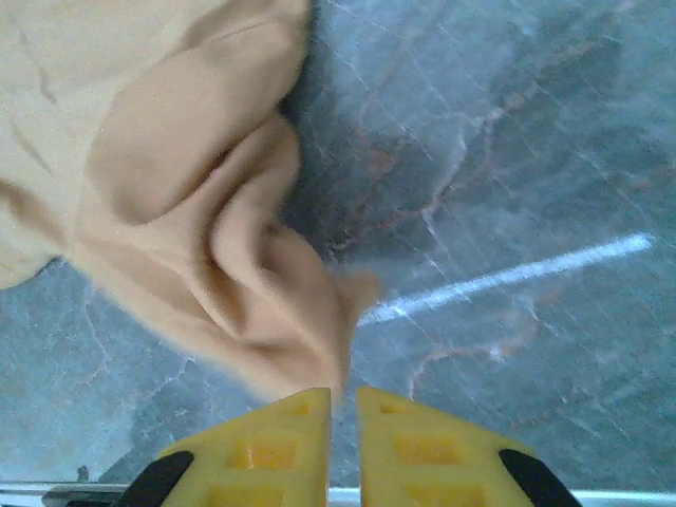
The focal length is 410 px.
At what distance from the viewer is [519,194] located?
0.14 metres

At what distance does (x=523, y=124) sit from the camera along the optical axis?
0.440 feet

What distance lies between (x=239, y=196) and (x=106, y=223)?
0.194 ft

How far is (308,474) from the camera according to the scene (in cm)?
5.8

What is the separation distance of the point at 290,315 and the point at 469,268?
0.239ft

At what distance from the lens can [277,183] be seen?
0.15m

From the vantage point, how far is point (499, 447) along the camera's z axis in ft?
0.21

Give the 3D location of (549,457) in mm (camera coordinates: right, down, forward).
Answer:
(91, 91, 180)

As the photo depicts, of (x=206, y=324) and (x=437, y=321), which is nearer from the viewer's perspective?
(x=206, y=324)

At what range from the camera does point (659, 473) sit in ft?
0.53

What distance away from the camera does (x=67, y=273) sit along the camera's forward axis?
28.7 cm

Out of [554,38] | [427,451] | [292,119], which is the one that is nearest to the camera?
[427,451]

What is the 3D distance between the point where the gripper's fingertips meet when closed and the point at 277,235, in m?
0.07

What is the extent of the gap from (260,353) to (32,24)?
0.20 m

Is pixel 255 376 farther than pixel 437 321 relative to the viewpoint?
No

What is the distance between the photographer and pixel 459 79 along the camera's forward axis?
0.14 meters

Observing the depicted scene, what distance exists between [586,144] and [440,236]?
0.189ft

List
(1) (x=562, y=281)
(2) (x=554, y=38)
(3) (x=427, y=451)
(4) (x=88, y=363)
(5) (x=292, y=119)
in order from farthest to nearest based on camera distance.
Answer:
(4) (x=88, y=363)
(5) (x=292, y=119)
(1) (x=562, y=281)
(2) (x=554, y=38)
(3) (x=427, y=451)

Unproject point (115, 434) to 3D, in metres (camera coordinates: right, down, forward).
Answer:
(-0.199, 0.162, 0.359)

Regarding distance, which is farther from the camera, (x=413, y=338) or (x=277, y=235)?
(x=413, y=338)

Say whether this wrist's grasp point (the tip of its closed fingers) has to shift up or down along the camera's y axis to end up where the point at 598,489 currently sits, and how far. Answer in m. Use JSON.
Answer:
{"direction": "down", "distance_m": 0.068}

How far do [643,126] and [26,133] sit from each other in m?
0.30

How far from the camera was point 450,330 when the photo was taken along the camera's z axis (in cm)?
17.6

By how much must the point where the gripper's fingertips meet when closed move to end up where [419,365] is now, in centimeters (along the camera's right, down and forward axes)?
(3.5, 1.8, 9.7)

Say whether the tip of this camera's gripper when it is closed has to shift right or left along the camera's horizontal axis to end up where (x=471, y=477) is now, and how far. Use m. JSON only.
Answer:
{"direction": "right", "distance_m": 0.018}

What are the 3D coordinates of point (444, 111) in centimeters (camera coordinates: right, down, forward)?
(3.5, -4.8, 14.3)

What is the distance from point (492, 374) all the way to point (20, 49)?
0.931 ft
